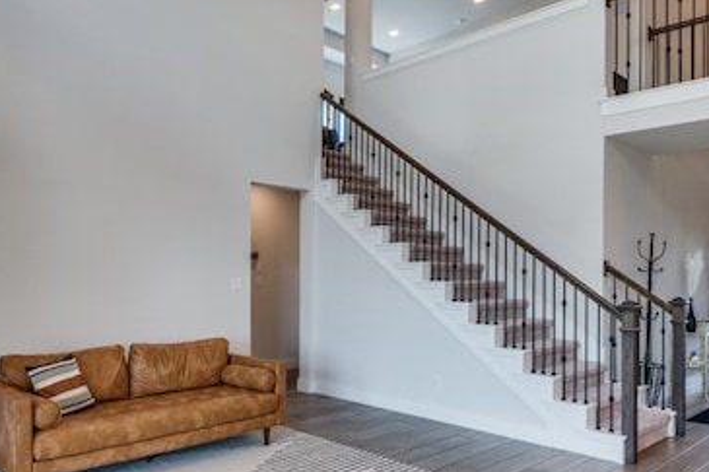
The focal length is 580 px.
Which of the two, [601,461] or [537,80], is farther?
[537,80]

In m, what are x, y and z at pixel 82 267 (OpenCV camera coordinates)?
(-2.27, 0.26, 4.62)

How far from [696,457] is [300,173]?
4393mm

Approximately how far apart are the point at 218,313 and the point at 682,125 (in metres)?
4.46

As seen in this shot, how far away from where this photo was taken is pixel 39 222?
439cm

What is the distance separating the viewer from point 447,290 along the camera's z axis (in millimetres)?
5366

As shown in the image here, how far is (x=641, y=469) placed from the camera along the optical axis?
13.8ft

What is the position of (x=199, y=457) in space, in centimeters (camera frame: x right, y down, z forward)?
(-115, 164, 411)

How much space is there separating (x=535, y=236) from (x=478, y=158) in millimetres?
1078

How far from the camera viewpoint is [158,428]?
369cm

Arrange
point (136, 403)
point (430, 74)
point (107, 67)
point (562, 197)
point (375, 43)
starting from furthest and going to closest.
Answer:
1. point (375, 43)
2. point (430, 74)
3. point (562, 197)
4. point (107, 67)
5. point (136, 403)

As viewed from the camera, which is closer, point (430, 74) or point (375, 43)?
point (430, 74)

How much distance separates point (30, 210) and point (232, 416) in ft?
7.43

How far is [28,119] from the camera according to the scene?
173 inches

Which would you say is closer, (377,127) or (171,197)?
(171,197)

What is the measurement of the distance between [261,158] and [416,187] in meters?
2.00

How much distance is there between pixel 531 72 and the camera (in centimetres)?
627

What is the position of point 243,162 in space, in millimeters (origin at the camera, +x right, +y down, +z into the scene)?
(-1163, -753, 5979)

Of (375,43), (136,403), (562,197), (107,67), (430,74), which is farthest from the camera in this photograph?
(375,43)

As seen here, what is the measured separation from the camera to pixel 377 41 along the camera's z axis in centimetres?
1119

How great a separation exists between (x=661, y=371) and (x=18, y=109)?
639 cm

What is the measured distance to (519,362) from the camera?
4.89m

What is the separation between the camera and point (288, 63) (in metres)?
6.50
